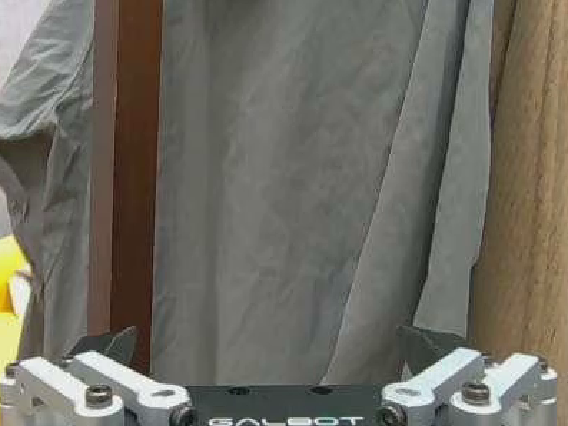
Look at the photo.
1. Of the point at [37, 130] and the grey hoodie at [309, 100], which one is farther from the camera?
The point at [37, 130]
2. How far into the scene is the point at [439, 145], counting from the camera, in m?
About 0.310 m
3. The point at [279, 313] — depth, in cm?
About 36.0 cm
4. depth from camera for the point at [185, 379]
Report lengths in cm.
About 43.8 cm
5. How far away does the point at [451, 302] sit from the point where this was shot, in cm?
About 30.8 cm
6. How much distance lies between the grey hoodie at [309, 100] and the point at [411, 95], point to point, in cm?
About 6.5 cm
